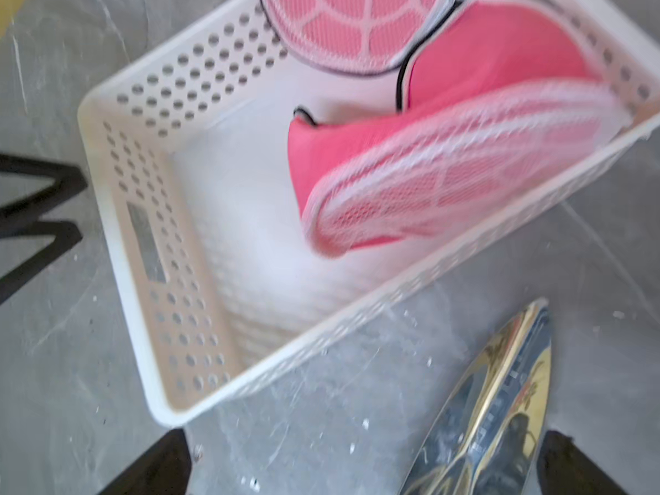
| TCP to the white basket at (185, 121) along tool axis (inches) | 11.8 |
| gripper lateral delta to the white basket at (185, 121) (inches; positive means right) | -6.6 |
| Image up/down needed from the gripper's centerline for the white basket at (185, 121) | up |
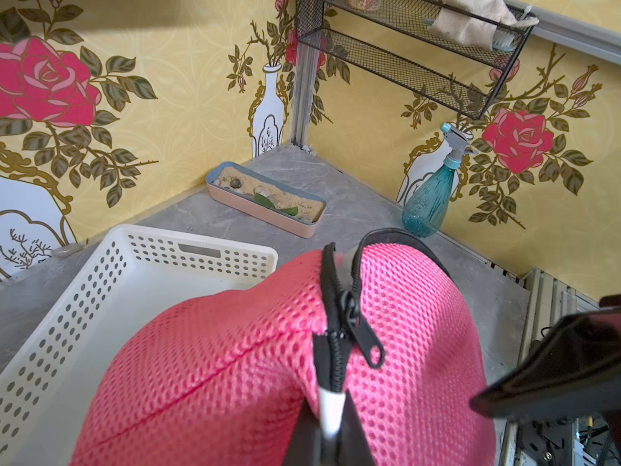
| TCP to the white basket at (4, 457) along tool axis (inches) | 4.2 |
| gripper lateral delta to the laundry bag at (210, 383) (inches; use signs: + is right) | -1.5 |
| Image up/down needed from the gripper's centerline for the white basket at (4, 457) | down |
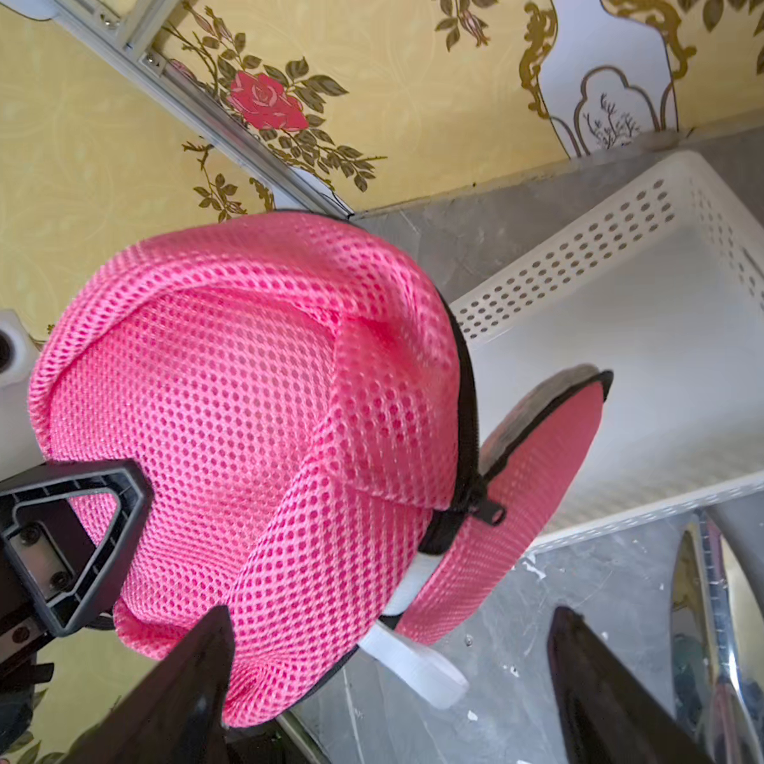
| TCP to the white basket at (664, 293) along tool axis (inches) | 13.6 |
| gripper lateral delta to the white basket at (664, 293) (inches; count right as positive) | 10.5 |
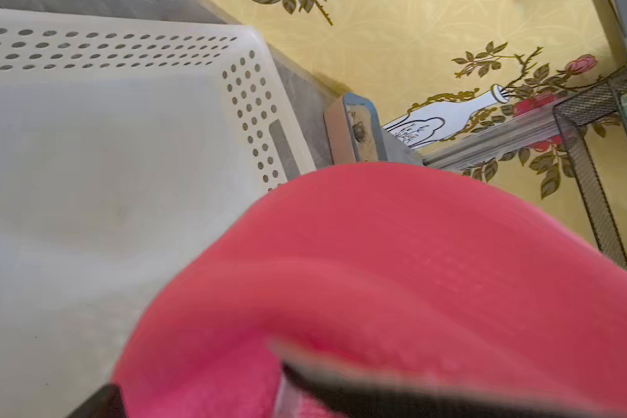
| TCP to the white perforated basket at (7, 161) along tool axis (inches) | 8.3 |
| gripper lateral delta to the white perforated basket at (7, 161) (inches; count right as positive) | -9.0 |
